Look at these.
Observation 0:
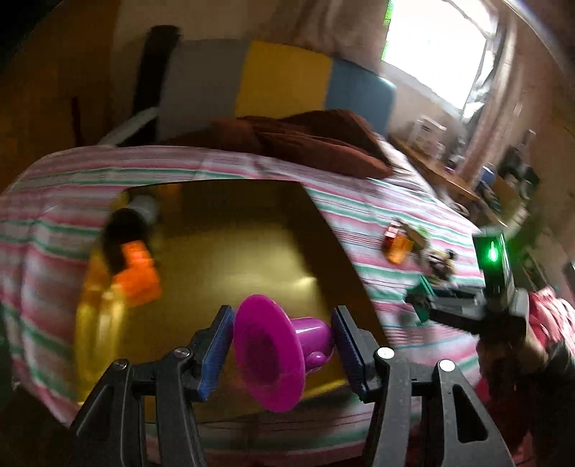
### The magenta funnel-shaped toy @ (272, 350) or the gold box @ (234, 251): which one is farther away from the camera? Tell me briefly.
The gold box is more distant.

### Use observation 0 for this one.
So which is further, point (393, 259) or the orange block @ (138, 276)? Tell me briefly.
The farther one is point (393, 259).

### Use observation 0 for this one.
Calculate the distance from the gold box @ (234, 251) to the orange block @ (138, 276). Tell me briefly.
Roughly 0.128m.

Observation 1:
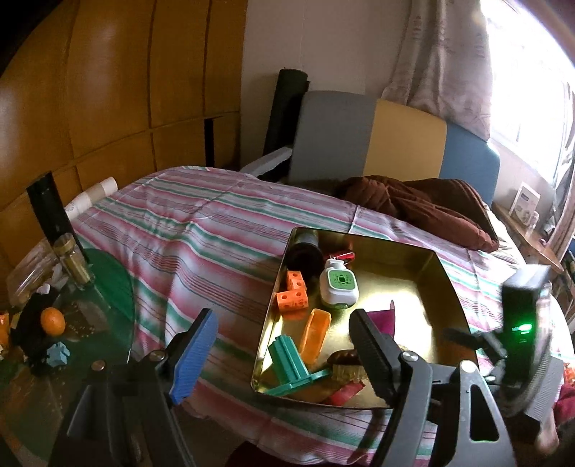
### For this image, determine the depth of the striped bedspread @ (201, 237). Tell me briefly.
Somewhere near 0.429m.

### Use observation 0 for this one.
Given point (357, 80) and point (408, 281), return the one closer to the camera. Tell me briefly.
It's point (408, 281).

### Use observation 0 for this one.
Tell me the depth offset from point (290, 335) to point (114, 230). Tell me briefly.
0.126m more distance.

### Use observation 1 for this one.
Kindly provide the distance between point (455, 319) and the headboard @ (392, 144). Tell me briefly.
My estimate is 0.909m.

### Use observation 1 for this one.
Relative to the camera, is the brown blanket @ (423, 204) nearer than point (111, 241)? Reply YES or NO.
NO

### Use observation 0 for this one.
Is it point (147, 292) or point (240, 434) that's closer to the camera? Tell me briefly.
Point (240, 434), by the look of it.

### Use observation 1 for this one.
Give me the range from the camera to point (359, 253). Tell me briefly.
It's 0.388m away.

